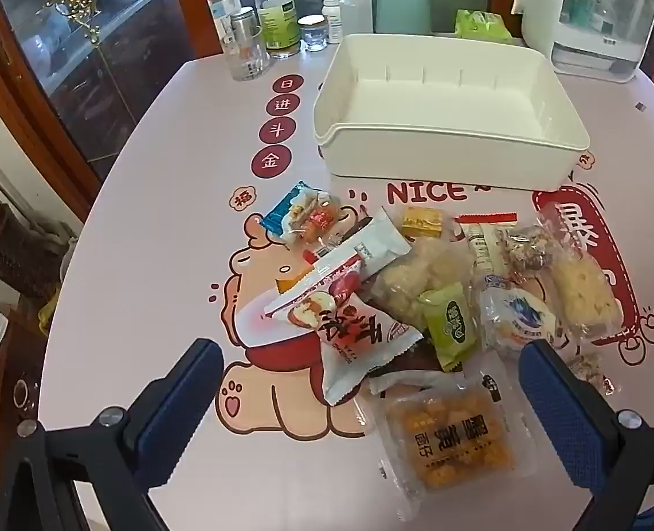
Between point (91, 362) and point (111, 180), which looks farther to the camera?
point (111, 180)

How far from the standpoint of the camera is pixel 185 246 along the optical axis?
1.311ft

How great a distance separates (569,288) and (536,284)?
38mm

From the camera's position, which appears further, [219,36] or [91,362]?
[219,36]

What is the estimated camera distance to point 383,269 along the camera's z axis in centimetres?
31.7

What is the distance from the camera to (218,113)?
0.53 meters

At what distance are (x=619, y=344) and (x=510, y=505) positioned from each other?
0.635 ft

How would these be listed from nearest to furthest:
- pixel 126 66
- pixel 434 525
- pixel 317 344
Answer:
pixel 434 525
pixel 317 344
pixel 126 66

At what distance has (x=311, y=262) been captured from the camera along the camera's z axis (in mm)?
362

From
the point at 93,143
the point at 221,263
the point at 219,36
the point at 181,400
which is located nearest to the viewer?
the point at 181,400

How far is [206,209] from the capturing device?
0.42m

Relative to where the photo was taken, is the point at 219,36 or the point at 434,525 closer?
the point at 434,525

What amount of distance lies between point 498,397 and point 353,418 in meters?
0.12

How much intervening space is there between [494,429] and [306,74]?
0.60 meters

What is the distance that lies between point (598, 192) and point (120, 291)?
2.037 feet

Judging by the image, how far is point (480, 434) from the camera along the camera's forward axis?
21.6 centimetres

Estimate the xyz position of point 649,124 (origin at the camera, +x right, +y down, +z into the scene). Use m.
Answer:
(0.588, -0.254, 0.405)

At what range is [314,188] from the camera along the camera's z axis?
387 millimetres

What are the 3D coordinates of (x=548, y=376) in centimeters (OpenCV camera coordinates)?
(6.1, 3.3, 8.2)

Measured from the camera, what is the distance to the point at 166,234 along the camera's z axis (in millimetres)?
414

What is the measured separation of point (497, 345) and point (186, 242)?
1.153 ft

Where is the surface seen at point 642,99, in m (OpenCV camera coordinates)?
(0.641, -0.335, 0.442)

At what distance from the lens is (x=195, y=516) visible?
0.25 m
